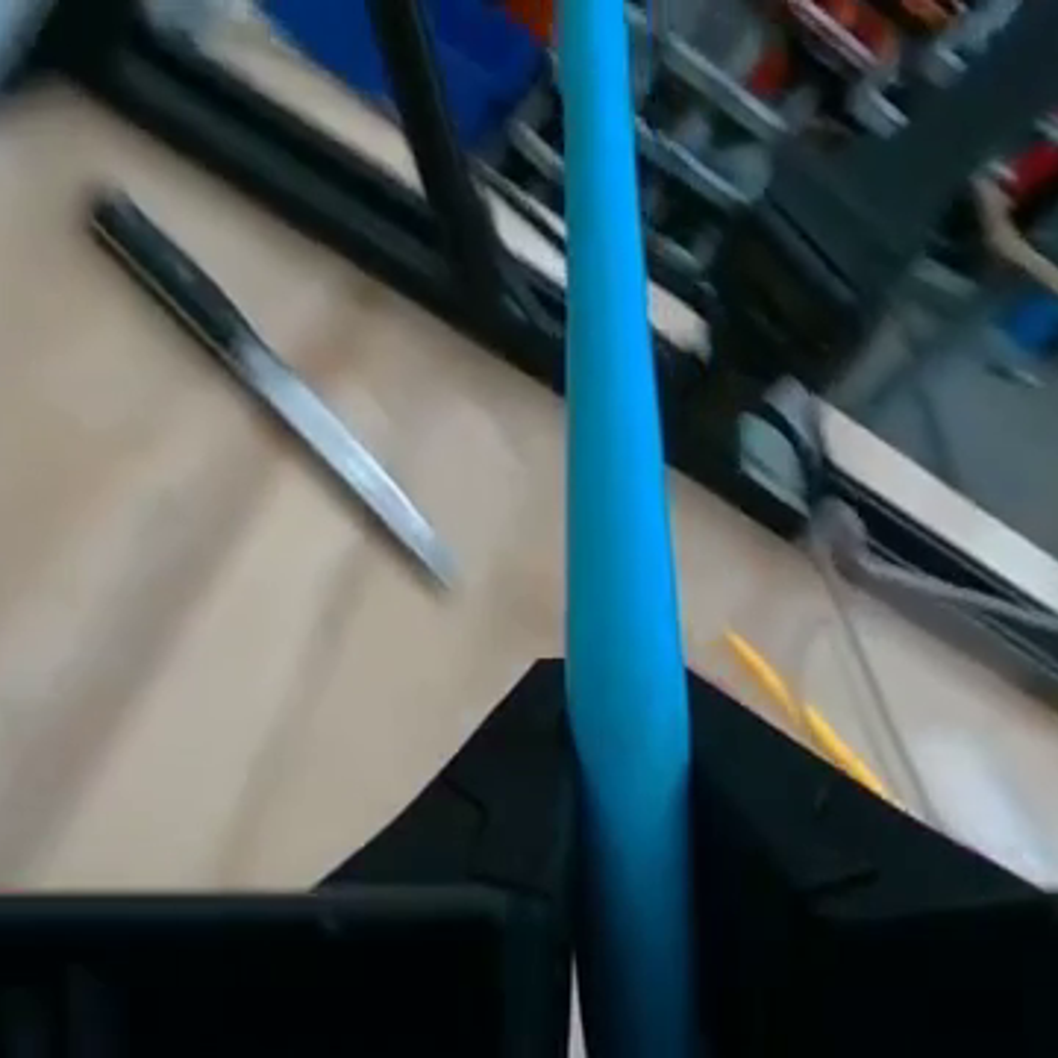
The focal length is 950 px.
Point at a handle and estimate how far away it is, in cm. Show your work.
Position in the image: (168, 274)
Endpoints: (94, 199), (240, 344)
Size in pixels = √((240 − 94)² + (344 − 199)²) = 206 px
True size ≈ 8.9 cm
Depth = focal length × true size ÷ size in pixels = 950 × 8.9 ÷ 206 = 41.0 cm
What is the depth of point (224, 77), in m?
0.473
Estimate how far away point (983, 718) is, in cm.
52.7
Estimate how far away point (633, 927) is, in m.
0.073
